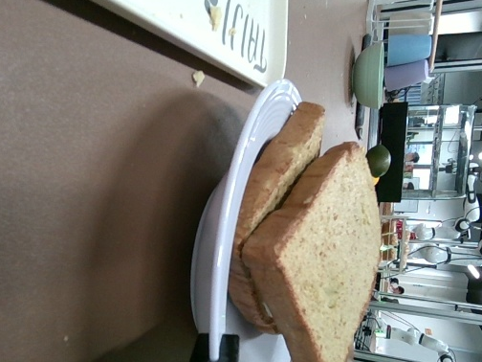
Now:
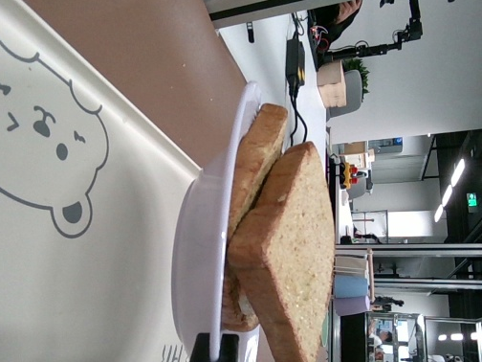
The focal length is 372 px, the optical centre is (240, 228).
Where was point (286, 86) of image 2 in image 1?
out of view
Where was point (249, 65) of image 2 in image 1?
out of view
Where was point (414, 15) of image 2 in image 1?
out of view
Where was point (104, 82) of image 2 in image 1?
out of view
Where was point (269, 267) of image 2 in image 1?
moved
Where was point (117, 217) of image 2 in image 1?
out of view
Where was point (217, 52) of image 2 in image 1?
out of view
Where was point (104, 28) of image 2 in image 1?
out of view
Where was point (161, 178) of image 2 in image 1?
out of view
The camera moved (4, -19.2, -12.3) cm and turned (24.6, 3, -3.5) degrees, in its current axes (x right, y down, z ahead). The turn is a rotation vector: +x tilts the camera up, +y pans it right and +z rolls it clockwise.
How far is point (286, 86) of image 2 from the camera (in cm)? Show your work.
In image 1: out of view, so can't triangulate
Estimated depth ≈ 92.1 cm
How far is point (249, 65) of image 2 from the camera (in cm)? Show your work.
In image 1: out of view, so can't triangulate
Estimated depth ≈ 63.1 cm
